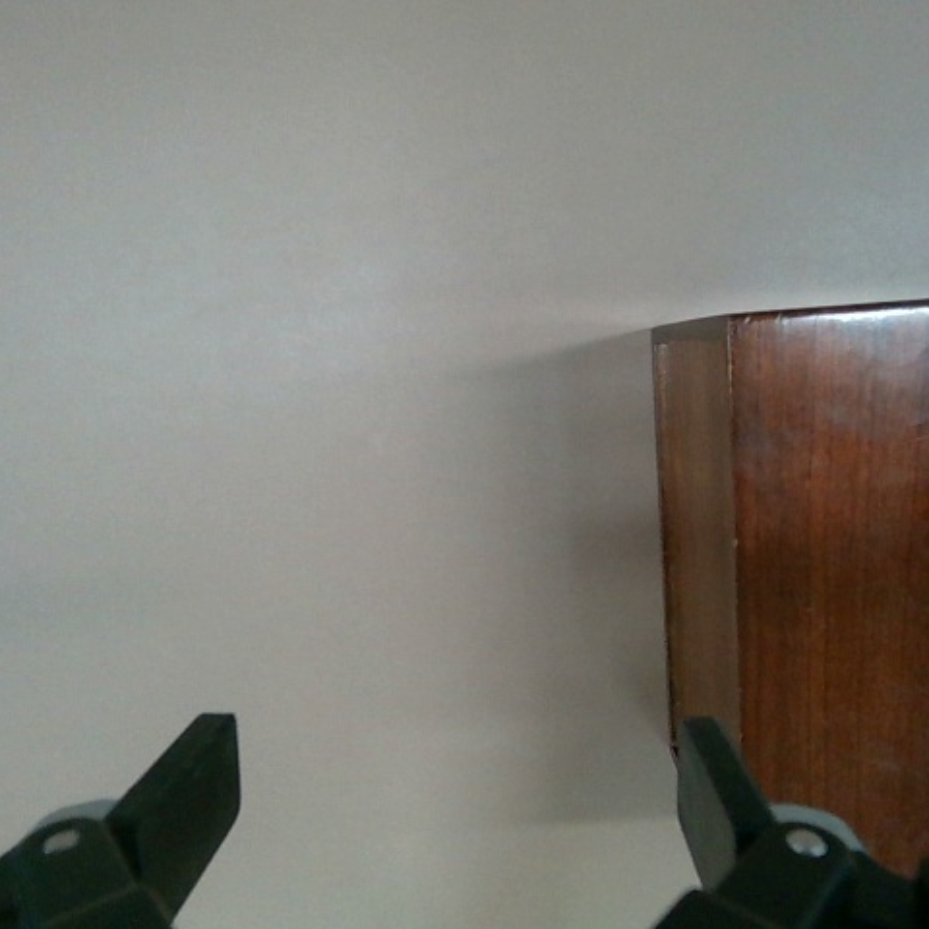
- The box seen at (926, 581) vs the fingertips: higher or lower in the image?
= higher
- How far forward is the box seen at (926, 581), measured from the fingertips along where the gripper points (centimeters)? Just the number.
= 21.6
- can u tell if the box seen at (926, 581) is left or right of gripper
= right
